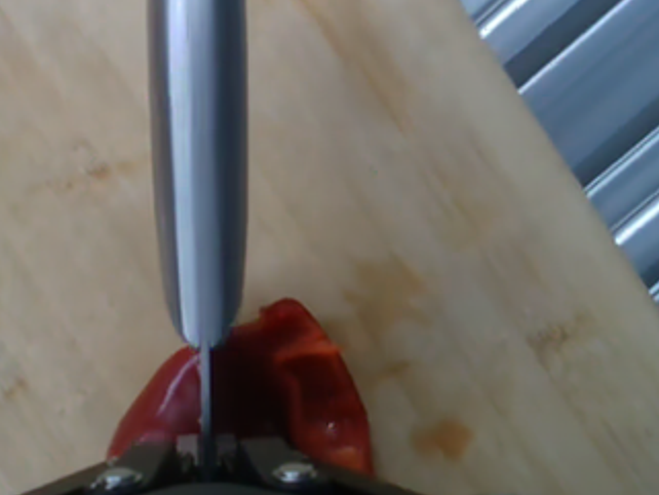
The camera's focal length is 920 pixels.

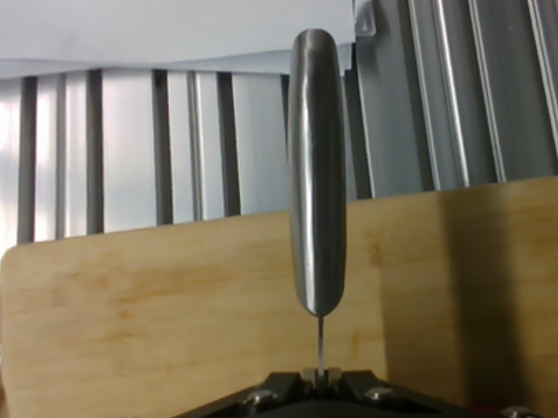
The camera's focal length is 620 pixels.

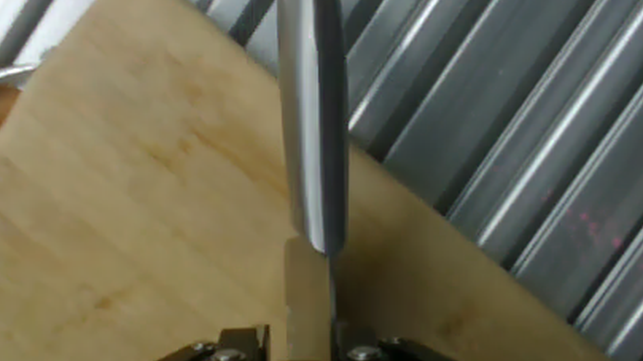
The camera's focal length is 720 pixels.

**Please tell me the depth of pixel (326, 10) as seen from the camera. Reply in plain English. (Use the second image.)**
Its depth is about 15.3 inches.

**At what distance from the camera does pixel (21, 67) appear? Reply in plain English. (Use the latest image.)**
11.9 inches from the camera.

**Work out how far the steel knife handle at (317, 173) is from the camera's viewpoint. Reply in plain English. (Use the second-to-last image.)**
The steel knife handle at (317, 173) sits about 6.6 inches away.

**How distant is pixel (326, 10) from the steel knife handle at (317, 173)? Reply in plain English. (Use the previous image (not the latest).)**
Straight line: 9.8 inches.

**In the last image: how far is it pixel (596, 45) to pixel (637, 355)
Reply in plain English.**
That's roughly 5.6 inches.

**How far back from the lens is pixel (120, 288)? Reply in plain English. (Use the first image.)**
Roughly 11.3 inches from the viewpoint.

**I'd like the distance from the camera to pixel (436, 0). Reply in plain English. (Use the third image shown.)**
About 12.2 inches.

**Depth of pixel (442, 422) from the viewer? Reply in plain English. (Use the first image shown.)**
It's about 11.7 inches away.

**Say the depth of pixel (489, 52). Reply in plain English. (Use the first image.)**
Approximately 11.2 inches.

